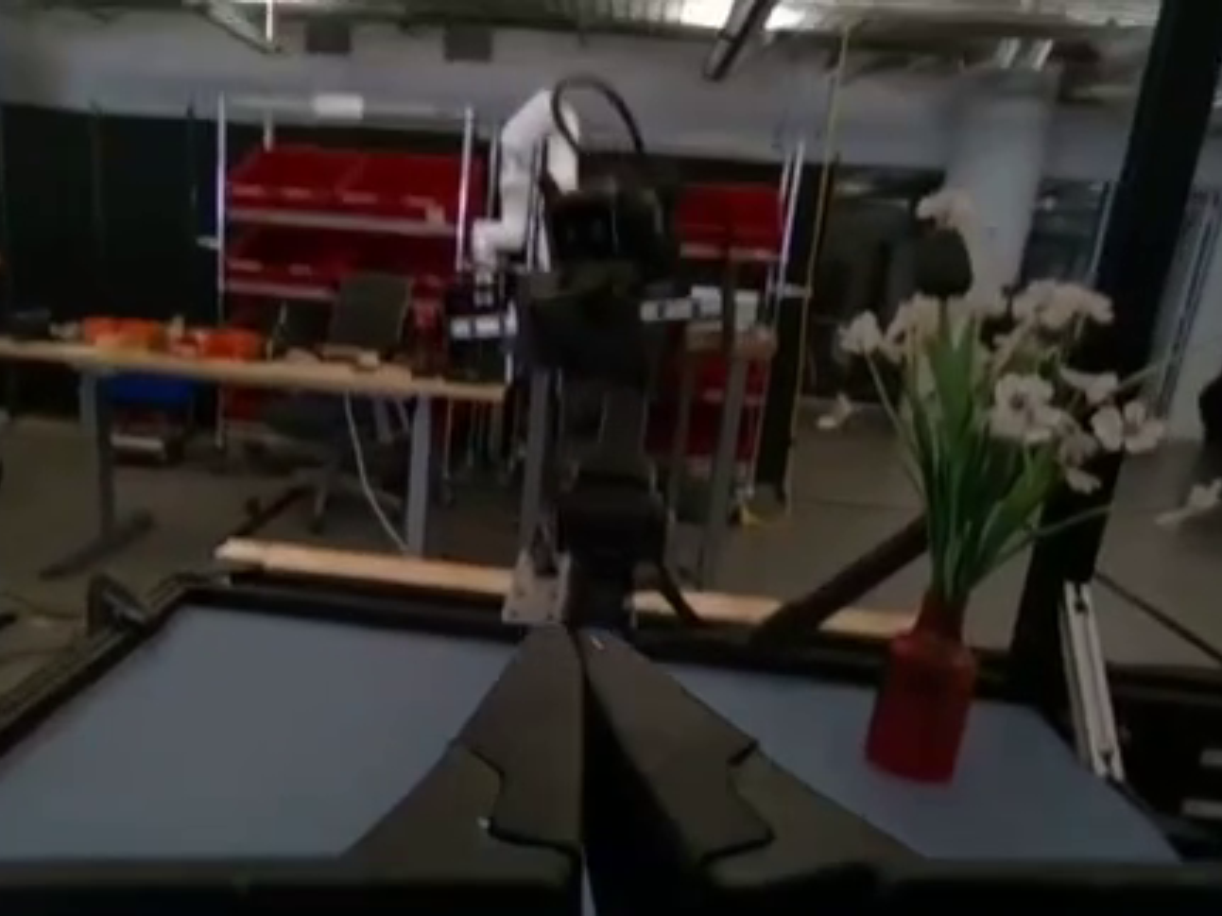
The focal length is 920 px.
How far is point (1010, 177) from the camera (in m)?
4.573
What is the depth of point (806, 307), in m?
4.525
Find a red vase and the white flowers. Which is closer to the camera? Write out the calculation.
Red vase: pixel (920, 707), depth ≈ 61.5 cm
White flowers: pixel (1016, 404), depth ≈ 49.6 cm
Comparison: 49.6 < 61.5
Closer to the camera: white flowers
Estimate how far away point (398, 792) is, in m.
0.563
